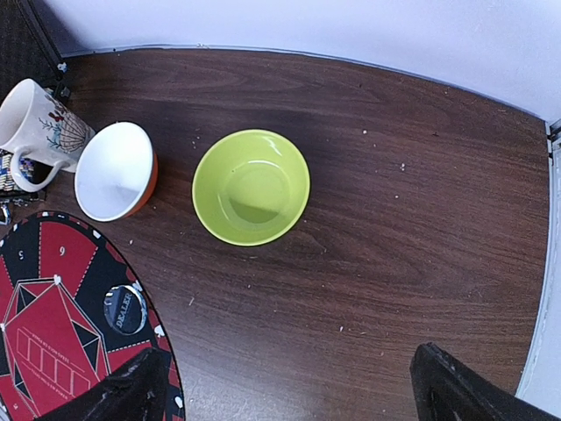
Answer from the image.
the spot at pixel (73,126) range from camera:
315 mm
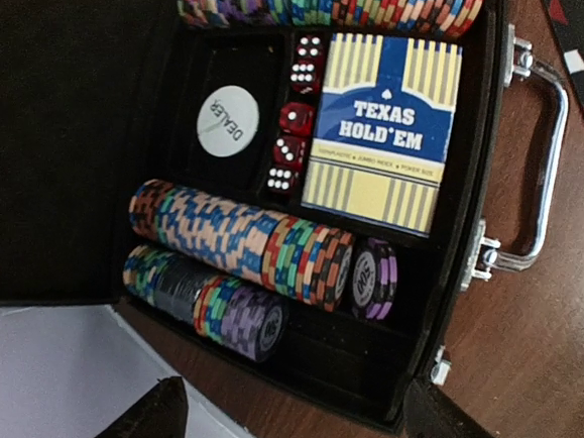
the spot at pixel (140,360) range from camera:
318 mm
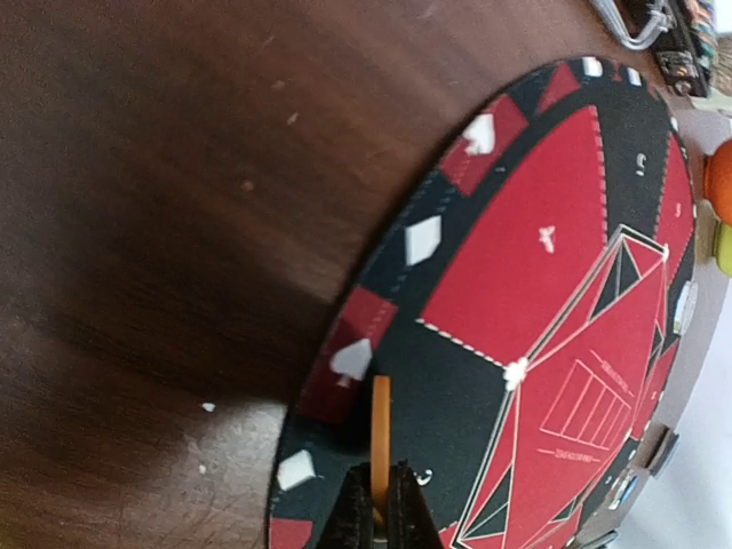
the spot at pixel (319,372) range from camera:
109 mm
